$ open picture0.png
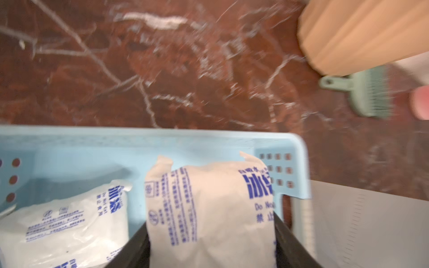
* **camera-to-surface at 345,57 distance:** 244 millimetres
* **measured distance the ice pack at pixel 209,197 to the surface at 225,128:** 168 millimetres
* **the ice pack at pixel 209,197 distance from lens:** 67 millimetres
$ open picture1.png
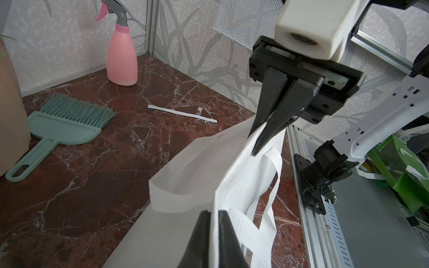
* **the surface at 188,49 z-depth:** 684 millimetres
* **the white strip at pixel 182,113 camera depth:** 493 millimetres
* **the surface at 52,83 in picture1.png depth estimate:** 374 millimetres
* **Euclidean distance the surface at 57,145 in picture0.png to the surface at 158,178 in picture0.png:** 176 millimetres
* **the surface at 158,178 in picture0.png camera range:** 68 millimetres
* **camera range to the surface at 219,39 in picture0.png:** 245 millimetres
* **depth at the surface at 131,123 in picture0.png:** 193 millimetres
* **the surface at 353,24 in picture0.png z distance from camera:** 207 millimetres
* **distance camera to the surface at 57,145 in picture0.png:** 164 millimetres
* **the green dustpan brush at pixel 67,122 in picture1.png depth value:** 317 millimetres
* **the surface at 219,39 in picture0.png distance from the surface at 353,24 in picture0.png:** 188 millimetres
